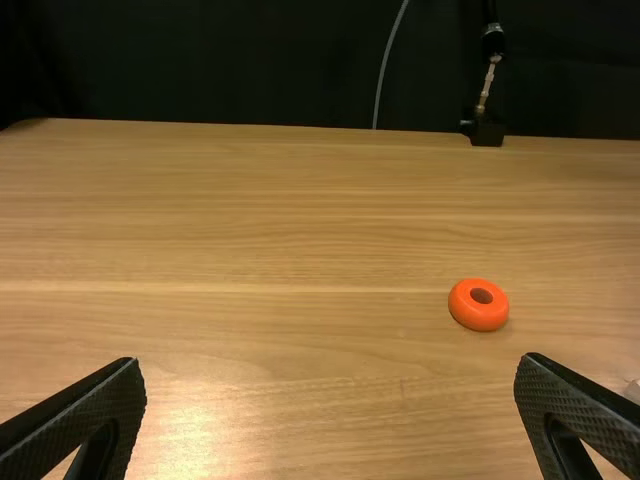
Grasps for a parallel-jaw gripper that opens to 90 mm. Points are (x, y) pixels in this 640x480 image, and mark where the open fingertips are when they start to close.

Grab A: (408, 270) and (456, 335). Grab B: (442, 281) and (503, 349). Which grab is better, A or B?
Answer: B

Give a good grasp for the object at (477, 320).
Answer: [[434, 293], [520, 330]]

